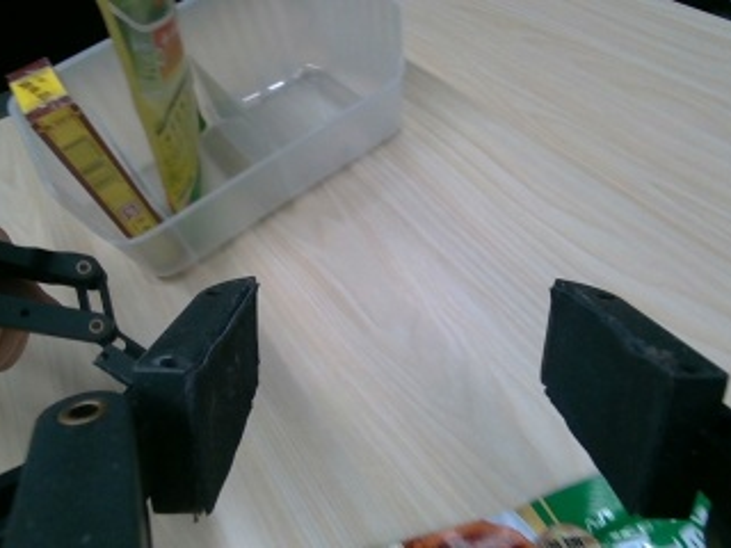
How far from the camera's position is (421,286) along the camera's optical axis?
295 mm

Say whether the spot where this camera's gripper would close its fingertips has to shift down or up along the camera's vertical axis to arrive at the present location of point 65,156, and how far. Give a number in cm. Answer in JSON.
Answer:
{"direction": "up", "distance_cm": 6.7}

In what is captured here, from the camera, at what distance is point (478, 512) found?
22.3cm

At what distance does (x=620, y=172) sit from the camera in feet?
1.054

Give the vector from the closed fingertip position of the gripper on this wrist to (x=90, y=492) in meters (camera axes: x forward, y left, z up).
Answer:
(-0.062, 0.035, -0.016)

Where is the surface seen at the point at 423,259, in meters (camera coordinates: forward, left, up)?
(0.306, -0.036, 0.009)

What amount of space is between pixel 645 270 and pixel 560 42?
0.228 metres

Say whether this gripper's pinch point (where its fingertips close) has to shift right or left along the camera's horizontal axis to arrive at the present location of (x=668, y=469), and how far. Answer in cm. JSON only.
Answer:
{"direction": "right", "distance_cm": 3.8}

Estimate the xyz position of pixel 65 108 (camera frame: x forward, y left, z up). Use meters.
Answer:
(0.234, 0.145, 0.080)

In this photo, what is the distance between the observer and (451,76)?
40.5cm

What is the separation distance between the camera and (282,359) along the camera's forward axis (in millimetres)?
282

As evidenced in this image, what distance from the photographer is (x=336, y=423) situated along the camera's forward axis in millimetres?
256

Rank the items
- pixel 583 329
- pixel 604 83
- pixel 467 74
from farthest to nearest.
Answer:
pixel 467 74, pixel 604 83, pixel 583 329

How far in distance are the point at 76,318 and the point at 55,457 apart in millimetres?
150

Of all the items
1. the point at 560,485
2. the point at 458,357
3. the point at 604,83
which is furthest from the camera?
the point at 604,83

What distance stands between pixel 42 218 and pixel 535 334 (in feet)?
1.224

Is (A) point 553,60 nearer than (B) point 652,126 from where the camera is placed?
No

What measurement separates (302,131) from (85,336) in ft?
0.841

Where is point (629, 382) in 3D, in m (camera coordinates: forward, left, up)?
(0.077, -0.041, -0.017)

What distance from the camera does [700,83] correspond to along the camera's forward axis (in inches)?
14.02

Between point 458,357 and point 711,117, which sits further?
point 711,117

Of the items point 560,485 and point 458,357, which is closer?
point 560,485

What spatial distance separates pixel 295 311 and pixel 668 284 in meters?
0.209

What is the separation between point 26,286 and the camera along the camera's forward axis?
0.696 feet

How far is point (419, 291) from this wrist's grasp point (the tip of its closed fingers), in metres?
0.184

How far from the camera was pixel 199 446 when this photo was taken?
6.9cm

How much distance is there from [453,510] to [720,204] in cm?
23.7
